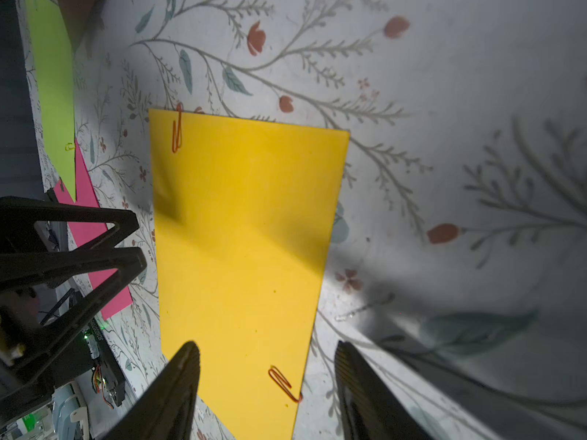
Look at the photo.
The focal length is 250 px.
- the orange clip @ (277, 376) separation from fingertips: 5.7 cm.
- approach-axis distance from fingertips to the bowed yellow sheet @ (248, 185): 5.8 cm.
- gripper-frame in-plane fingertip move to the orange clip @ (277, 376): Right 0.3 cm / down 5.1 cm.
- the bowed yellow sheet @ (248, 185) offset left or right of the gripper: Left 1.2 cm.
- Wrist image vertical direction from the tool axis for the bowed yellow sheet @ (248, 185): Up.
